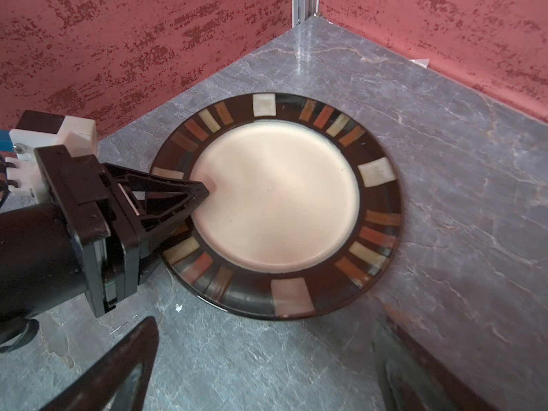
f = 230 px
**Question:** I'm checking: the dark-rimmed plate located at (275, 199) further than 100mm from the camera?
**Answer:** yes

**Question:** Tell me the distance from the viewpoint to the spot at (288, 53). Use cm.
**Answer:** 35.4cm

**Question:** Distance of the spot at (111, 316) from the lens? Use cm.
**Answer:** 19.8cm

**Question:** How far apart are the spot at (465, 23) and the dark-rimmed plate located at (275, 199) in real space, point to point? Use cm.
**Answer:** 30.1cm

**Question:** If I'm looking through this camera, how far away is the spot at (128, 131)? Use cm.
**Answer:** 30.6cm

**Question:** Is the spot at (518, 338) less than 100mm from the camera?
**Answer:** no

